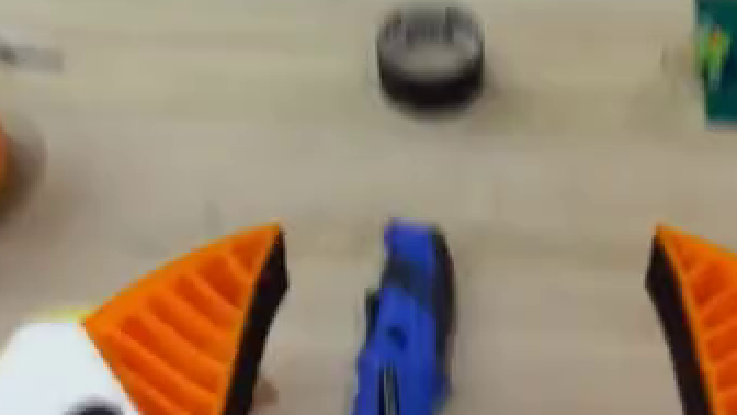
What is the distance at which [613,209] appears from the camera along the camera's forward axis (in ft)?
1.86

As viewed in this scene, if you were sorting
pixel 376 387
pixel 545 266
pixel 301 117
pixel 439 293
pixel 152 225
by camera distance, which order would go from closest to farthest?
pixel 376 387 → pixel 439 293 → pixel 545 266 → pixel 152 225 → pixel 301 117

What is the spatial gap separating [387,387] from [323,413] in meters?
0.06

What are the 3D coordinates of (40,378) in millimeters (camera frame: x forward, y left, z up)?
(134, 52, -27)

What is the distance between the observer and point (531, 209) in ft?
1.88

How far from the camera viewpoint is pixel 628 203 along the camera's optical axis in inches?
22.47

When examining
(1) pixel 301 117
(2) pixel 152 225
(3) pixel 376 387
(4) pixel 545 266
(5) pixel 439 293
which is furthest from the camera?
(1) pixel 301 117

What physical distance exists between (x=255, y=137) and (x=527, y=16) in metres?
0.26

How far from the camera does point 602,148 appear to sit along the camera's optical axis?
600 millimetres

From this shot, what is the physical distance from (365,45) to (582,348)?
0.32 m

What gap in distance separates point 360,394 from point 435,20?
0.31 metres

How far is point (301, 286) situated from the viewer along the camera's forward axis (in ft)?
1.82

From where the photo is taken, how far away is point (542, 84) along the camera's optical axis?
641 millimetres

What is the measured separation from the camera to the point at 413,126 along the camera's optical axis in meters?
0.63

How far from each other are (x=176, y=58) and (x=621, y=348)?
42.9cm

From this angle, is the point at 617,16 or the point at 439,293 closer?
the point at 439,293

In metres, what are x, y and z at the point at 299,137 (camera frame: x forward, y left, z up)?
(0.630, 0.053, 0.055)

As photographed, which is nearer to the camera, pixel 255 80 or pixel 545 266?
pixel 545 266

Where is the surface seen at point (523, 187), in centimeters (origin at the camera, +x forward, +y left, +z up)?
(58.6, -11.5, 1.5)

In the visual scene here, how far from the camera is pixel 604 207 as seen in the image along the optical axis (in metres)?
0.57

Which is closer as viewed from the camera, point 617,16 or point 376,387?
point 376,387

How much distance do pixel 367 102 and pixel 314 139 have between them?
5.5cm

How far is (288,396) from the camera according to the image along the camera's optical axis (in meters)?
0.51
